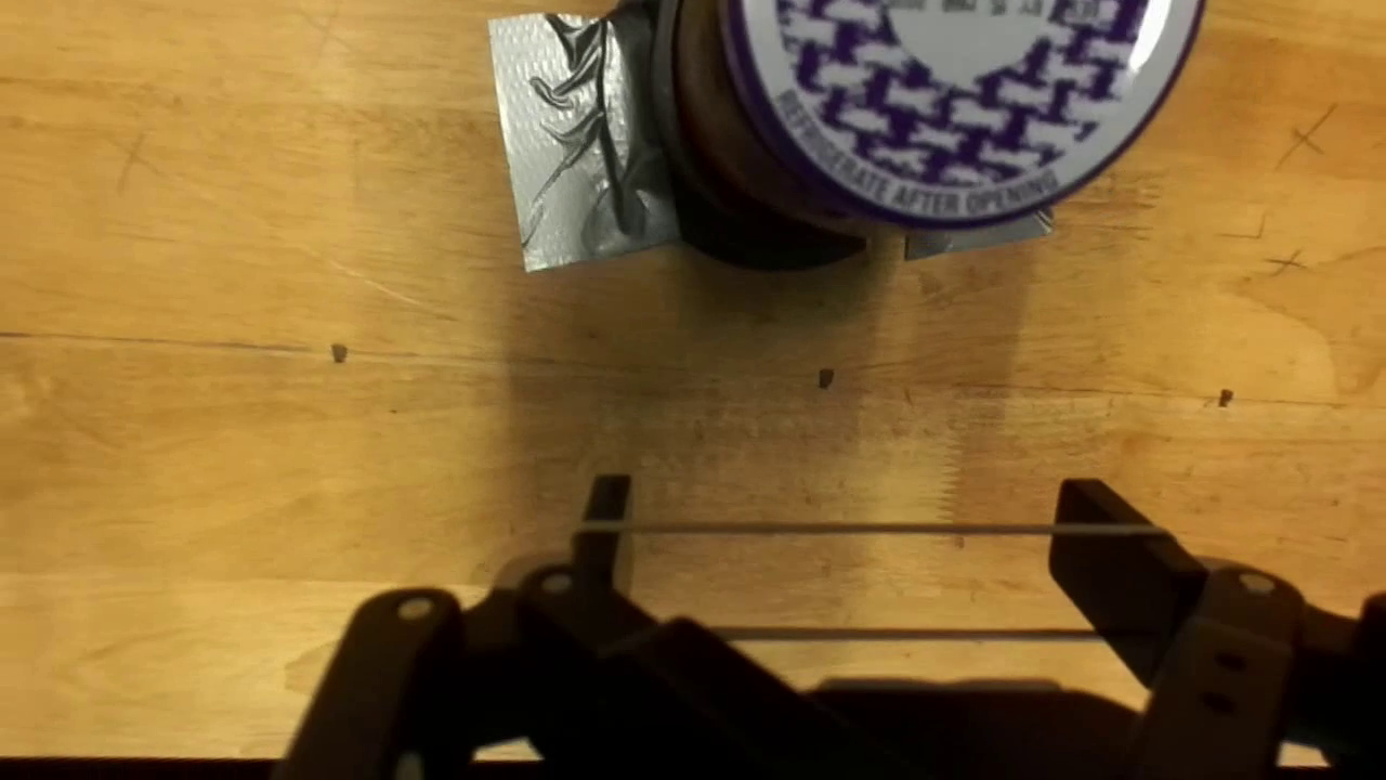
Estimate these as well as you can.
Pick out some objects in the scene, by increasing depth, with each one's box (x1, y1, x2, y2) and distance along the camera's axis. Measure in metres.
- jar with purple lid: [675, 0, 1203, 231], 0.108 m
- silver duct tape: [489, 8, 680, 272], 0.232 m
- silver duct tape: [905, 209, 1055, 260], 0.245 m

